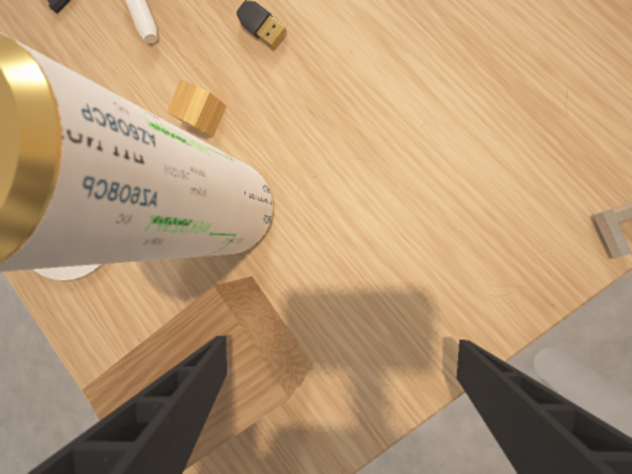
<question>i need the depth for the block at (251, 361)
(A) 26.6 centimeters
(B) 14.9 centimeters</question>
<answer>B</answer>
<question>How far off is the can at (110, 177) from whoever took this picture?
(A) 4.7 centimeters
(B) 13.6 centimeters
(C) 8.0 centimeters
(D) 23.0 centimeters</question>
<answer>C</answer>
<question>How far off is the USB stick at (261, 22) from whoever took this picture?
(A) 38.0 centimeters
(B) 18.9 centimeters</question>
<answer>B</answer>
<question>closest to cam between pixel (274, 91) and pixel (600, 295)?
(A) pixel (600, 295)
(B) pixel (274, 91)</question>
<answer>B</answer>
